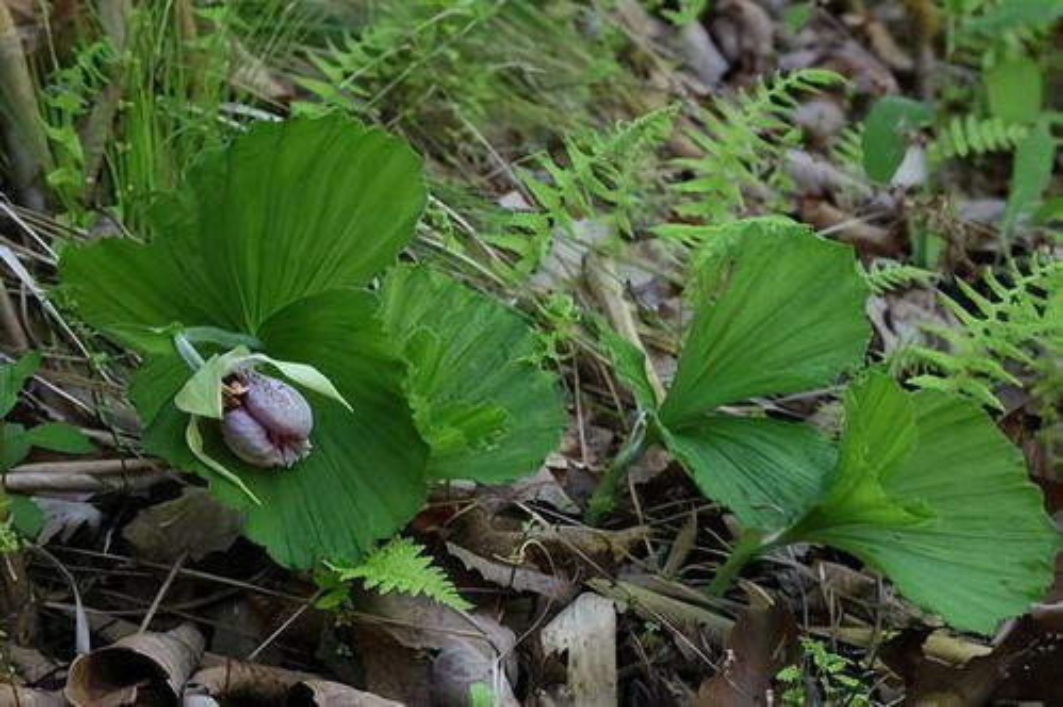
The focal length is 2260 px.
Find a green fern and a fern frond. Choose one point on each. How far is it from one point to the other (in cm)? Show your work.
Green fern: at (742, 145), depth ≈ 122.9 cm
Fern frond: at (584, 188), depth ≈ 123.6 cm
Difference across the image ≈ 8.9 cm
Depth difference = 123.6 - 122.9 = 0.7 cm
Straight-line distance = sqrt(difference across the image^2 + depth difference^2) = sqrt(8.9^2 + 0.7^2) = 8.9 cm
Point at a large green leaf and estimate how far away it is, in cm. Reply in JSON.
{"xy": [256, 231], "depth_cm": 93.1}
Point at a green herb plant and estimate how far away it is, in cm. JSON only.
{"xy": [320, 316], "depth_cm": 92.4}
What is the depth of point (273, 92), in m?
1.269
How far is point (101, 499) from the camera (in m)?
1.012
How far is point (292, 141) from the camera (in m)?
0.923
